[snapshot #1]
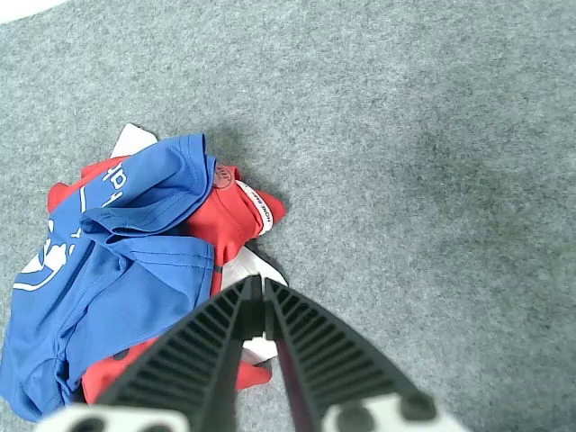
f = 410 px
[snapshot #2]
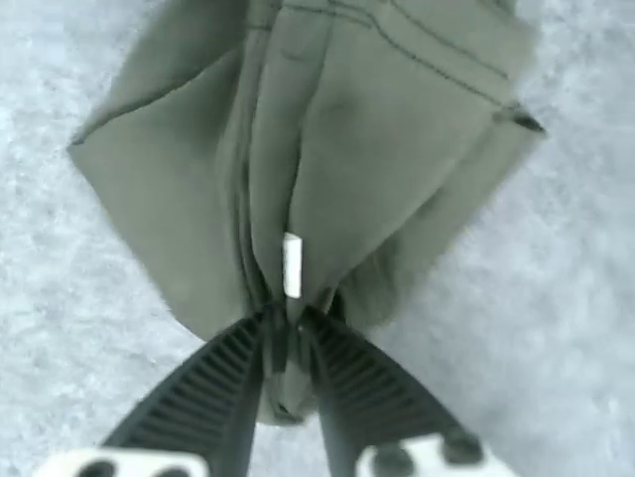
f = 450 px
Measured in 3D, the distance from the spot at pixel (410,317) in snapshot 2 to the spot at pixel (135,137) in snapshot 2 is 14 centimeters.
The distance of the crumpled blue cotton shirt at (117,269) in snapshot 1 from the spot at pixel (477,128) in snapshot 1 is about 27 centimeters.
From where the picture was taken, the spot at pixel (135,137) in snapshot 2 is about 18 centimeters away.
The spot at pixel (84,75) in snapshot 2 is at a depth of 19 centimeters.
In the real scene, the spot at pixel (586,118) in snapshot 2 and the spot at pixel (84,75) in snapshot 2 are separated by 21 centimeters, point to point.
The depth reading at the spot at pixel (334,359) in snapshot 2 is 11 centimeters.
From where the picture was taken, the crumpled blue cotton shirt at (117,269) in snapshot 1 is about 28 centimeters away.
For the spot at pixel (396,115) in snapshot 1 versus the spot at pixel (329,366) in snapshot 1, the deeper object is the spot at pixel (396,115) in snapshot 1.
